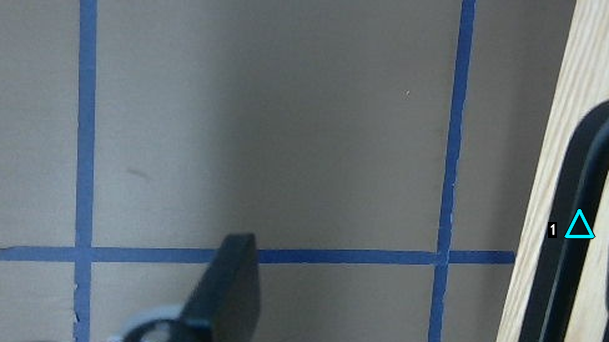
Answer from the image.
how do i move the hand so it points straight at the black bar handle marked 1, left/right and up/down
Right by 3.5 centimetres and up by 1.4 centimetres.

